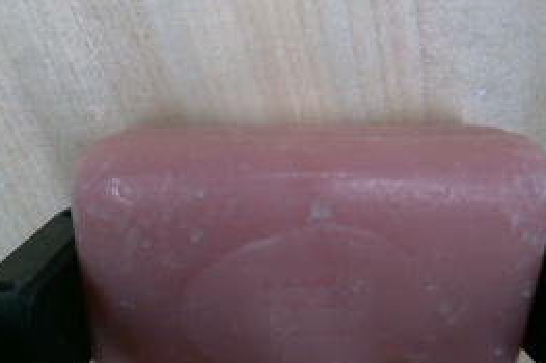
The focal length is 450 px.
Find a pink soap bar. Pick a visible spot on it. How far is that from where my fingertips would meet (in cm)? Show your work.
Where the fingertips would meet: at (296, 220), depth ≈ 11.2 cm
Pink soap bar: at (312, 258), depth ≈ 6.8 cm
Forward = object depth − fingertip depth = 6.8 − 11.2 = -4.4 cm
Right of the fingertips ≈ -0.1 cm
Down from the fingertips ≈ 0.3 cm
Total distance = √(forward² + right² + down²) = √((-4.4)² + (-0.1)² + 0.3²) = 4.4 cm
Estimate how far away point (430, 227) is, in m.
0.07
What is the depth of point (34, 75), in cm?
8.7
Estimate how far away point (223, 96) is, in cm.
8.9
